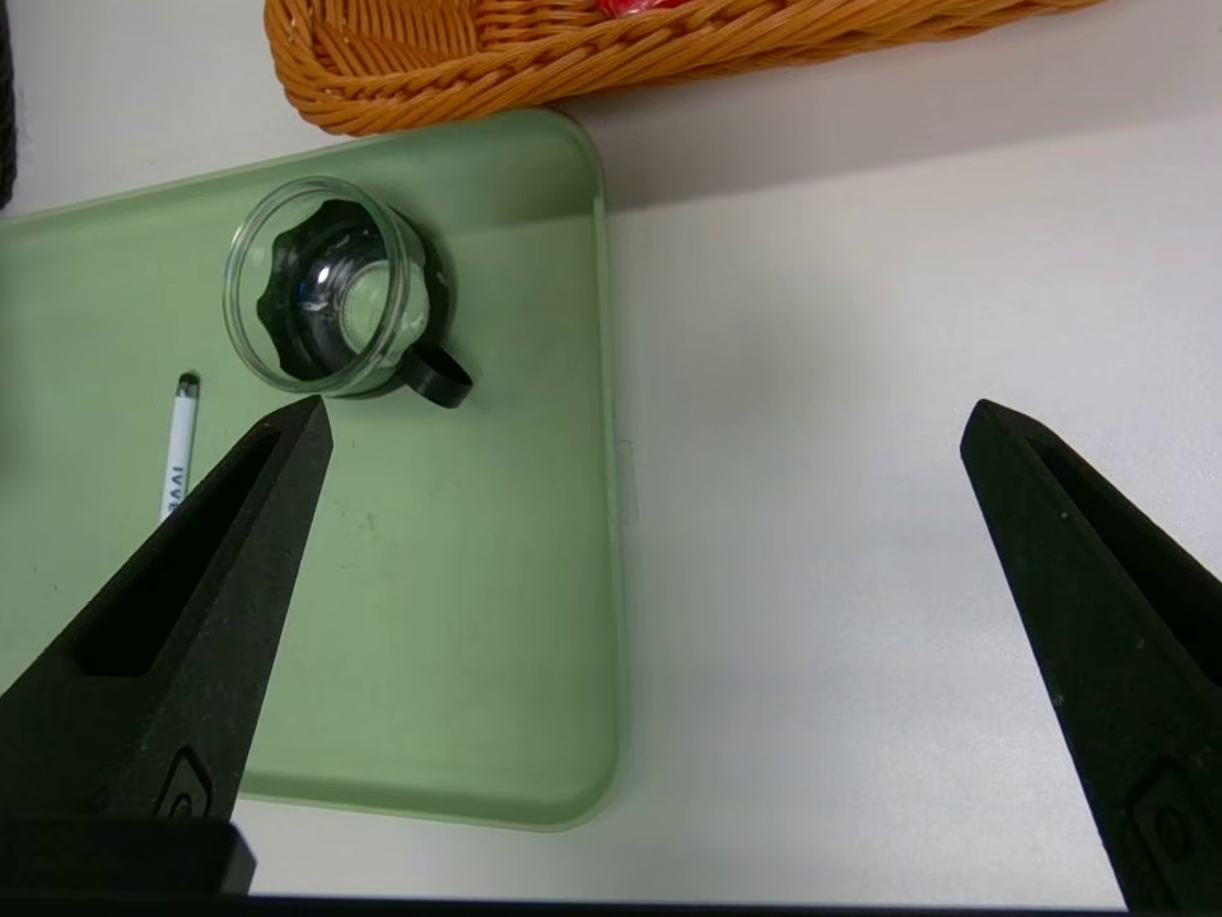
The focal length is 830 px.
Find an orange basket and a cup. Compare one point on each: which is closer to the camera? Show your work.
Orange basket: at (404, 84), depth: about 23.9 cm
Cup: at (336, 278), depth: about 33.7 cm
Depths: 23.9 < 33.7
Closer: orange basket
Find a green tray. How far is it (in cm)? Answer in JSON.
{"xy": [443, 698], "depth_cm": 32.6}
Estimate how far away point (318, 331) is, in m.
0.328
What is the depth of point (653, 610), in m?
0.301
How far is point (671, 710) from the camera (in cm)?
29.8
